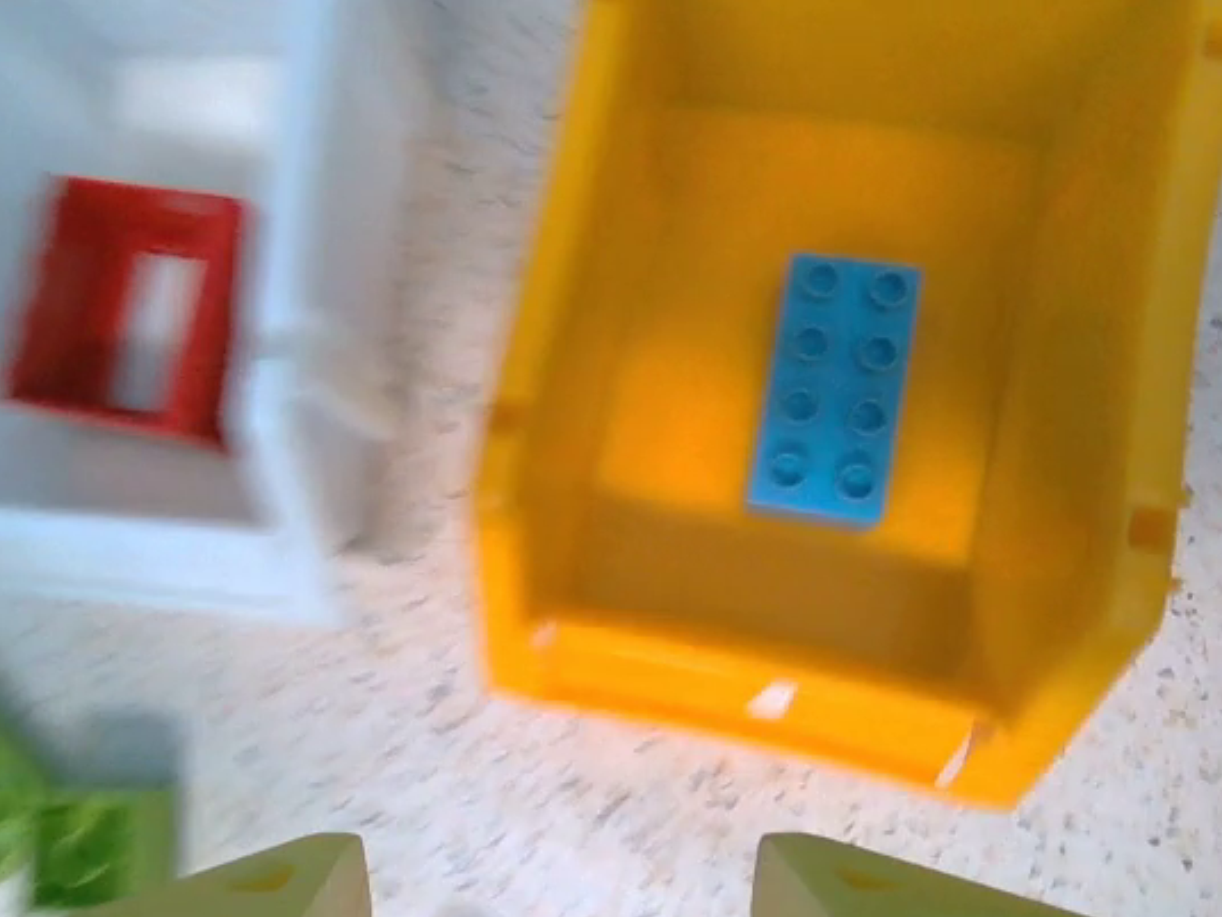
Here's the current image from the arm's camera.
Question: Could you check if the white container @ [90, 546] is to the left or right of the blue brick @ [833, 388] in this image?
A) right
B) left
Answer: B

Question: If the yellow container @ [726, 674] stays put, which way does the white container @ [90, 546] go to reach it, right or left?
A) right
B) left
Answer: A

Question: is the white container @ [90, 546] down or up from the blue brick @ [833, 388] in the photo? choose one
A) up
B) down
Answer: B

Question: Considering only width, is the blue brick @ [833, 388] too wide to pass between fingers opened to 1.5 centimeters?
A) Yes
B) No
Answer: A

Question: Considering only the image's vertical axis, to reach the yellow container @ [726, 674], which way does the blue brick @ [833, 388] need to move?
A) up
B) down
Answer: B

